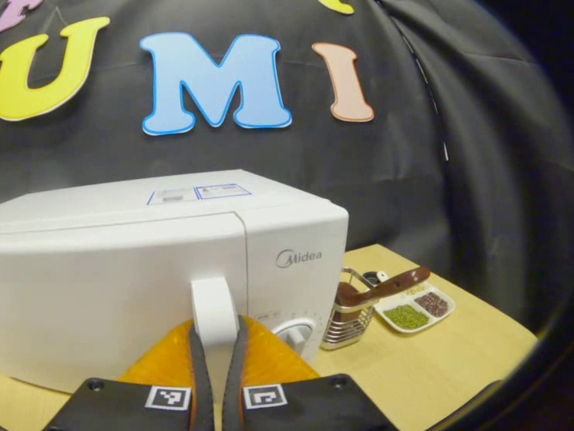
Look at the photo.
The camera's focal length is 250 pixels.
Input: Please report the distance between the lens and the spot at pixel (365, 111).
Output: 26.9in
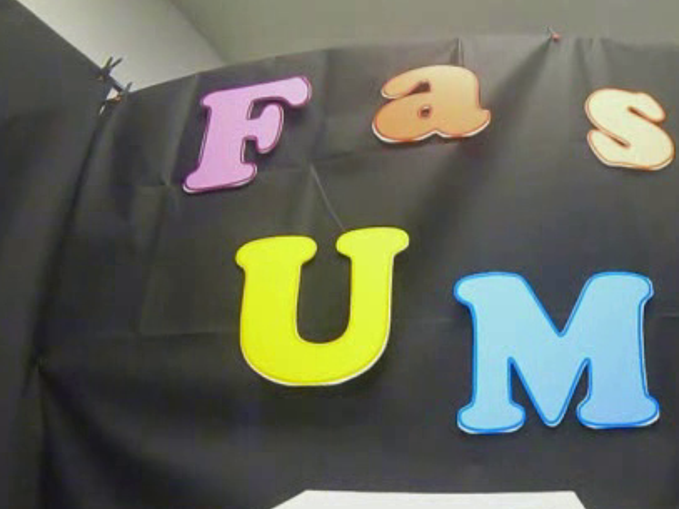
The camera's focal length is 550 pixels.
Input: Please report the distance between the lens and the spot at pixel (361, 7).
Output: 92.9in
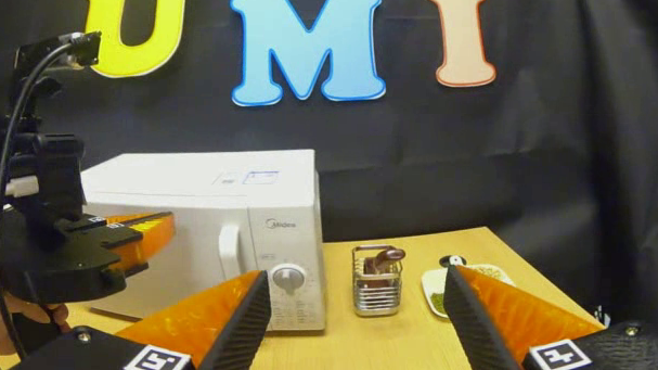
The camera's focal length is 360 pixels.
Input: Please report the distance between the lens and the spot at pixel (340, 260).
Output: 27.3in
